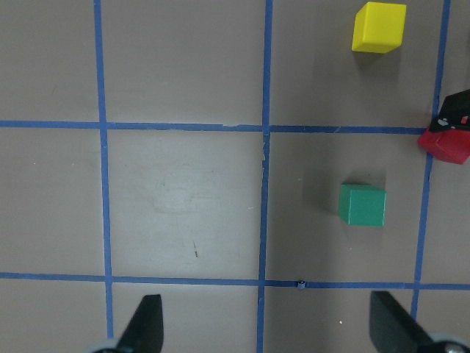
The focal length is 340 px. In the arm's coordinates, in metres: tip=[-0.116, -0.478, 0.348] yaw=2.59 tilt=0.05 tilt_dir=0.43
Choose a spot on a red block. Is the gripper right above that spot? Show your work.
Red block: pixel (449, 146)
Spot straight below the gripper: (251, 182)
Gap right in the image ~ 0.261 m
Gap up in the image ~ 0.054 m
Image right, in the arm's axes = (cos(yaw), sin(yaw)) = (cos(2.59), sin(2.59)) = (-0.852, 0.524)
Image up, in the arm's axes = (-sin(yaw), cos(yaw)) = (-0.524, -0.852)
Move = gap right * image right + gap up * image up = 0.261 * (-0.852, 0.524) + 0.054 * (-0.524, -0.852) = (-0.251, 0.091) m
Goal = tip + move = (-0.116, -0.478) + (-0.251, 0.091) = (-0.367, -0.387) m
Length of the move = sqrt((-0.251)**2 + 0.091**2) = 0.267 m
Lined up (within 0.02 m)? 0.267 >= 0.02, so no
